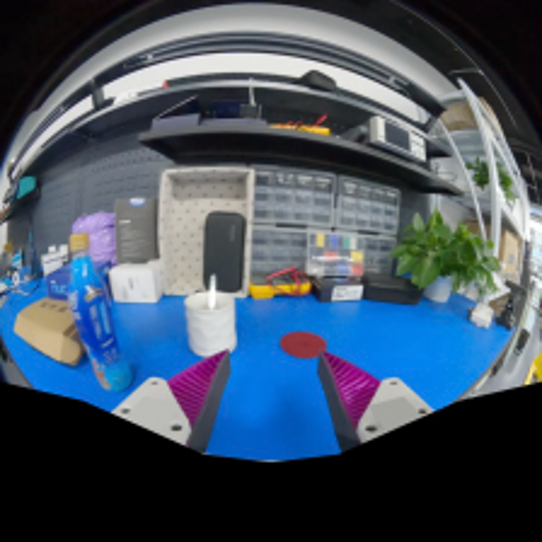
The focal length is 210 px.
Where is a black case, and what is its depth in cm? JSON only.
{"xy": [223, 250], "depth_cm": 54.6}
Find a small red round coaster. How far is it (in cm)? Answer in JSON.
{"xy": [301, 344], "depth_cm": 38.0}
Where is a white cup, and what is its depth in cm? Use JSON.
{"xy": [211, 320], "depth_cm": 30.3}
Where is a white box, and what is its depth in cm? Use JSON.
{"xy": [136, 281], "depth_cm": 47.6}
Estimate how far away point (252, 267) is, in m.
0.676
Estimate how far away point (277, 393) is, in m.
0.264
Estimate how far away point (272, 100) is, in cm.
58.0
